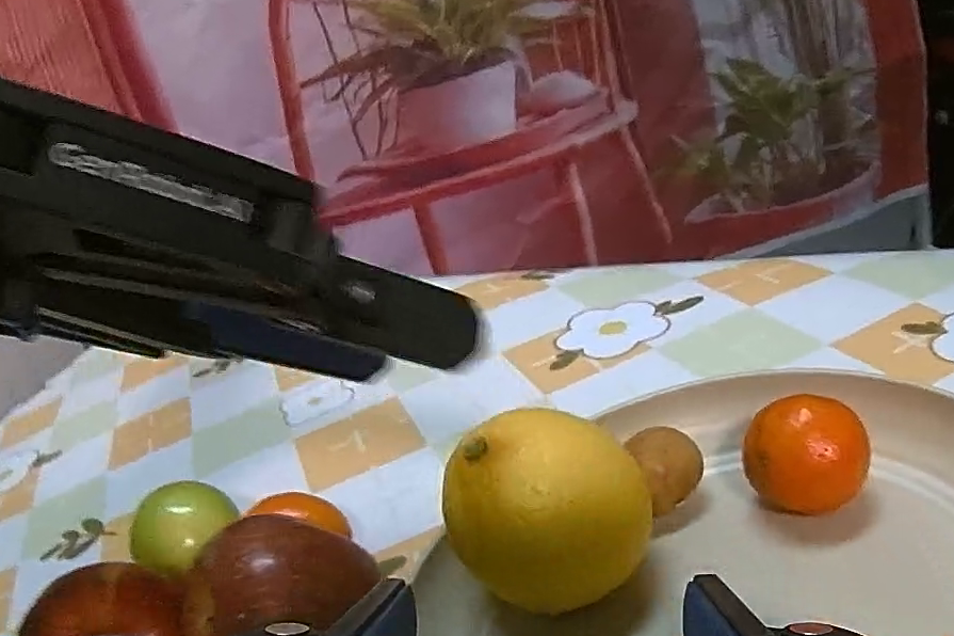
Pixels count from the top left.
farther object (the lemon at pixel (545, 499) | the green apple): green apple
the lemon at pixel (545, 499) measured width (cm): 6
the orange at pixel (806, 447) distance from the lemon at pixel (545, 499) (cm): 8
camera-to-orange at pixel (806, 447) distance (cm): 22
